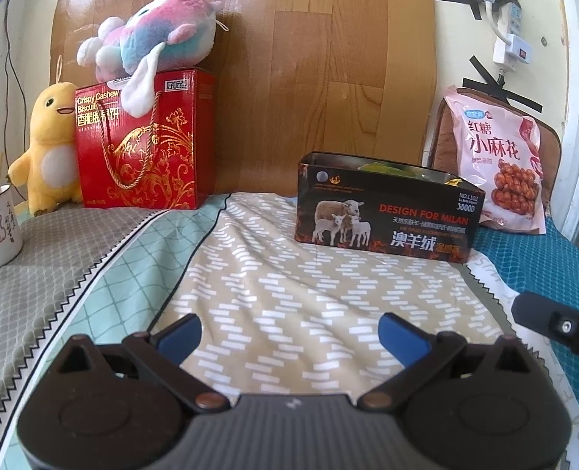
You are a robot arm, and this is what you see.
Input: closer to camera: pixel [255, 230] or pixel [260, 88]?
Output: pixel [255, 230]
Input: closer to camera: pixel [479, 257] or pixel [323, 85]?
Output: pixel [479, 257]
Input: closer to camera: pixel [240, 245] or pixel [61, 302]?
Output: pixel [61, 302]
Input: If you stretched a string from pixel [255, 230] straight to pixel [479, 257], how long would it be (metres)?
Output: 0.266
